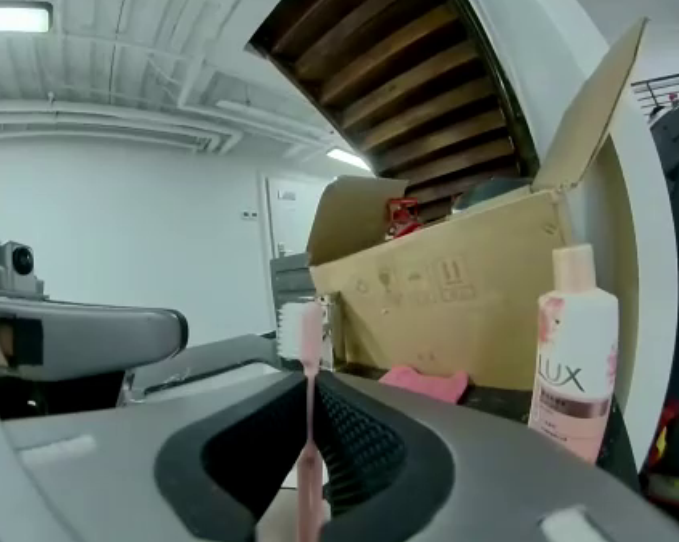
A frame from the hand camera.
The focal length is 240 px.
Operator: How far away from the viewer does the spot at pixel (450, 77) sit?
1: 5.18 m
2: 2.60 m
3: 10.33 m
4: 1.30 m
Robot: 4
Operator: The spot at pixel (164, 63) vs the spot at pixel (329, 162), which is nearer the lens?
1: the spot at pixel (164, 63)
2: the spot at pixel (329, 162)
Robot: 1
Operator: Which object lies further away from the lens, the spot at pixel (148, 119) or the spot at pixel (177, 172)?
1: the spot at pixel (148, 119)
2: the spot at pixel (177, 172)
Robot: 2
Operator: Give me the depth of the spot at pixel (382, 164).
1: 4.57 m
2: 2.11 m
3: 9.88 m
Robot: 2
Operator: Between the spot at pixel (148, 119) and the spot at pixel (164, 63), what's the distance?
1: 0.50 m
2: 0.35 m
Robot: 1
